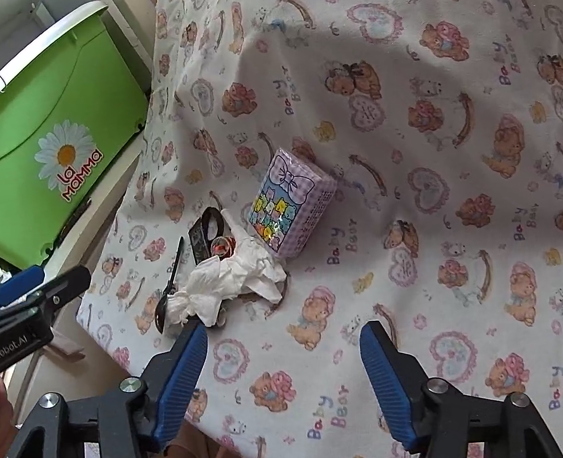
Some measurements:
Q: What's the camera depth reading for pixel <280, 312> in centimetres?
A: 22.4
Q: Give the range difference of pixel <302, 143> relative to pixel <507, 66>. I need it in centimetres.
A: 9.6
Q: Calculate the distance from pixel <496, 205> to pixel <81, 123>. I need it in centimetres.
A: 55.7
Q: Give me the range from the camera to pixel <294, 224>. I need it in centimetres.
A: 21.9
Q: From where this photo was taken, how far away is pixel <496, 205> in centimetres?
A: 18.7
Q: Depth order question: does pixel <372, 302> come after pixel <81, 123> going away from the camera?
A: No.
